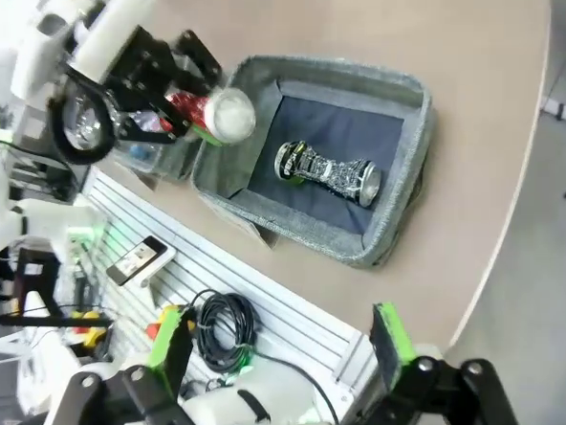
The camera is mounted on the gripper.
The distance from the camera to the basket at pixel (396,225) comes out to 37.2cm.
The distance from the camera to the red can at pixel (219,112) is 29.9cm.
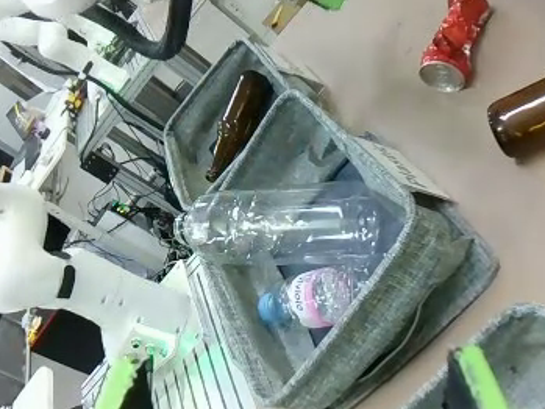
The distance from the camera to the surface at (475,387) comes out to 11.6cm.
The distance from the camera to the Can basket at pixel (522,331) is 33.9cm.
